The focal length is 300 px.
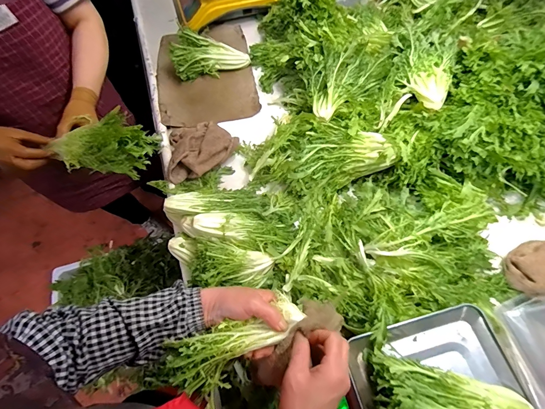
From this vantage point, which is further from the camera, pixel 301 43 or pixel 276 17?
pixel 276 17

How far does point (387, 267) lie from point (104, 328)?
0.46m

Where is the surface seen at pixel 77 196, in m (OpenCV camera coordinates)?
(-0.621, -0.025, 0.937)

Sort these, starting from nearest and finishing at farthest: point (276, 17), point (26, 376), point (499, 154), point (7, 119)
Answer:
point (26, 376)
point (499, 154)
point (7, 119)
point (276, 17)

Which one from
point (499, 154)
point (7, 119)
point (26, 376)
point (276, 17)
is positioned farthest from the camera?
point (276, 17)

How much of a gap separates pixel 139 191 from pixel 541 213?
5.178ft

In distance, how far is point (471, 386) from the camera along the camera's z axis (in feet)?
1.33

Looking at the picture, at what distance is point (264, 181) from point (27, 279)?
1479 millimetres

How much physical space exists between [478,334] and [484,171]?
0.36 meters

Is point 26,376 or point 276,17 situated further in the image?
point 276,17

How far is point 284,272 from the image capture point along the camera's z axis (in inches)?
23.67

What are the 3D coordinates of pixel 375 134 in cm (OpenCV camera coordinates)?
(22.7, -15.3, 65.0)

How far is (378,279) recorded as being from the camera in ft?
1.74

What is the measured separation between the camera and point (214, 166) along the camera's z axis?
28.23 inches

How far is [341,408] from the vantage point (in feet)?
1.53

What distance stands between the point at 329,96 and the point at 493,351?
1.870ft

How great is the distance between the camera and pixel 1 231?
1.54 meters

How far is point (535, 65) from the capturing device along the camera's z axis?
1.995ft

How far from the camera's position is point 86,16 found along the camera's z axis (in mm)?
673

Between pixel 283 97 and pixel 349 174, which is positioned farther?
pixel 283 97

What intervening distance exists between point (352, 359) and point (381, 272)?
0.16m

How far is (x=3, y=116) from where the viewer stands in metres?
0.65

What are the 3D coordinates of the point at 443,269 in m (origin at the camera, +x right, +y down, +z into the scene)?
(0.320, 0.122, 0.551)
